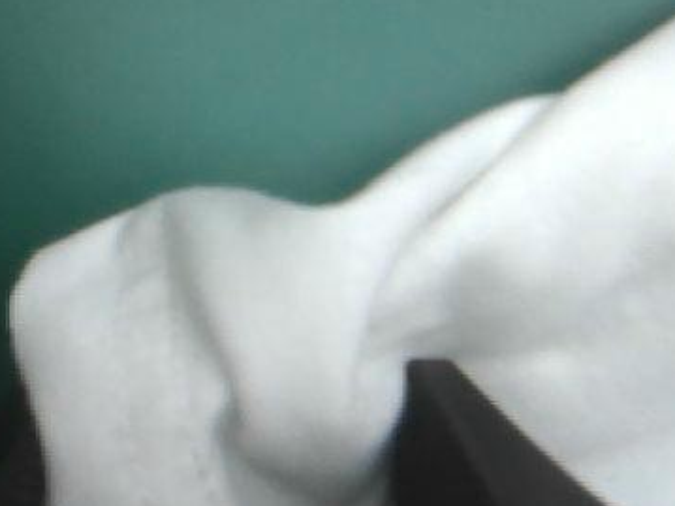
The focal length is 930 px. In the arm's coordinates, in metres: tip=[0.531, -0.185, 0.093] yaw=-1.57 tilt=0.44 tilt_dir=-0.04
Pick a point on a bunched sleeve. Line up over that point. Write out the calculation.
Bunched sleeve: at (234, 416)
Going straight down, the gripper lands at: (254, 427)
Gap right in the image ≈ -0.002 m
Gap up in the image ≈ 0.004 m
Image right, in the arm's axes = (cos(yaw), sin(yaw)) = (cos(-1.57), sin(-1.57)) = (0.001, -1.000)
Image up, in the arm's axes = (-sin(yaw), cos(yaw)) = (1.000, 0.001)
Move = gap right * image right + gap up * image up = -0.002 * (0.001, -1.000) + 0.004 * (1.000, 0.001) = (0.004, 0.002) m
Goal = tip + move = (0.531, -0.185) + (0.004, 0.002) = (0.535, -0.183) m
Distance to move = sqrt(0.004^2 + 0.002^2) = 0.004 m
Already lined up (within 0.02 m)? 0.004 < 0.02, so yes
